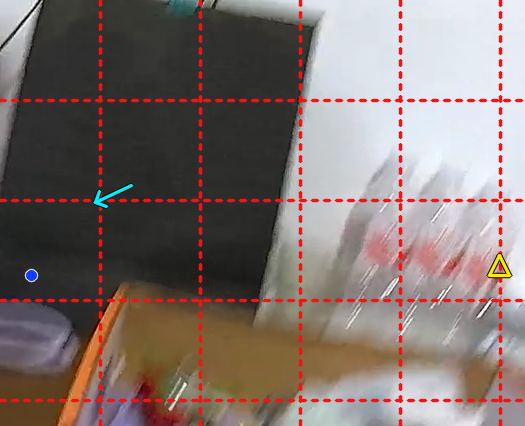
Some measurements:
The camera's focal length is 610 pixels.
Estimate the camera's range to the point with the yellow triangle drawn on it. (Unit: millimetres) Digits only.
656
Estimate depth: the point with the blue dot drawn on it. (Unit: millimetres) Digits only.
495
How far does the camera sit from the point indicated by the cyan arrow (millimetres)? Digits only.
507
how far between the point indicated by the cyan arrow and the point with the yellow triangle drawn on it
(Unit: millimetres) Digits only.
444
